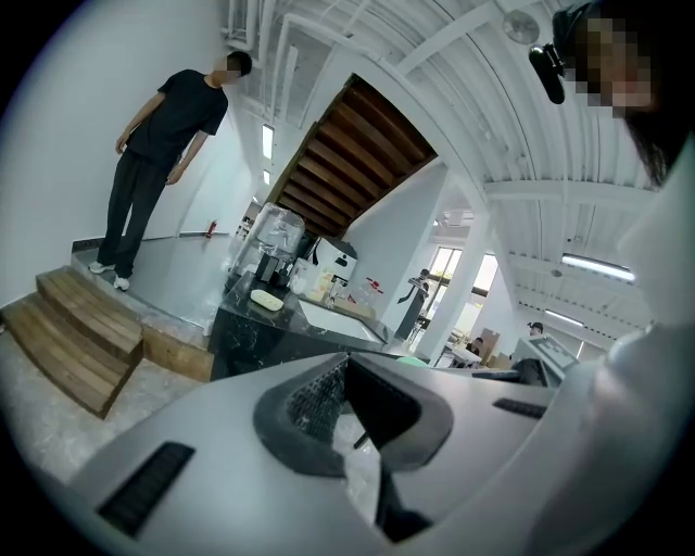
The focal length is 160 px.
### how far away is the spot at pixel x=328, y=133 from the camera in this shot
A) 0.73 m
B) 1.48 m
B

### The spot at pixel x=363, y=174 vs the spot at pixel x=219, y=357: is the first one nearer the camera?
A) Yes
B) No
B

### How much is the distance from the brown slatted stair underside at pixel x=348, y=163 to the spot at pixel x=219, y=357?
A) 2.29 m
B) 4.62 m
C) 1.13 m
A

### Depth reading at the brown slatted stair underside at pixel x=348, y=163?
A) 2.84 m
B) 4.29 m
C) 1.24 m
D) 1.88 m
D

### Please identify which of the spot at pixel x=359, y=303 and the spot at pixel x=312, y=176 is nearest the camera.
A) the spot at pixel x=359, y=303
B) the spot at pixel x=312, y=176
A

